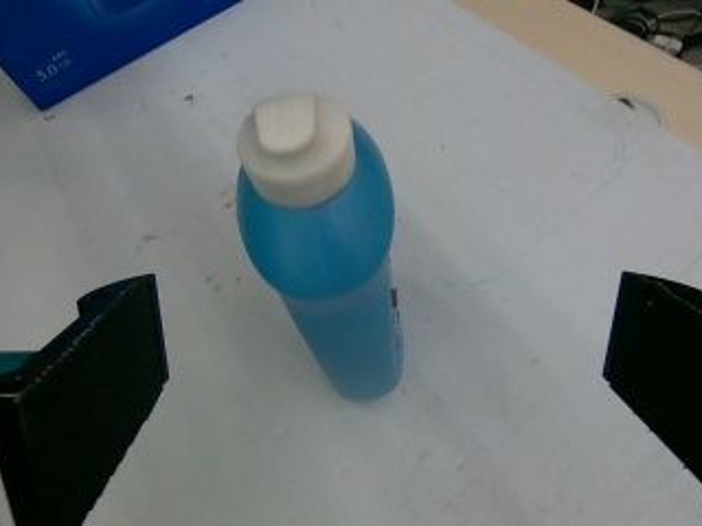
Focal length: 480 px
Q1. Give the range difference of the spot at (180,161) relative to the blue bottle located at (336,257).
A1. 0.247 metres

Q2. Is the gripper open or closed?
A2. Open

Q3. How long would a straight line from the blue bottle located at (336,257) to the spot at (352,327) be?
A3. 0.045 metres

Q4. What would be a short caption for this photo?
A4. Bottle standing between gripper fingers

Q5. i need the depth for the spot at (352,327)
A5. 0.175 metres

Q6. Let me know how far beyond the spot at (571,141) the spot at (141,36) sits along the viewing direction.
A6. 0.088 metres

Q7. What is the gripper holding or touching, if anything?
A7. Nothing

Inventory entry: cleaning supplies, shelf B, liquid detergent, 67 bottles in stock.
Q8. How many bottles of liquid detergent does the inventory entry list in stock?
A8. The entry lists 67 bottles in stock.

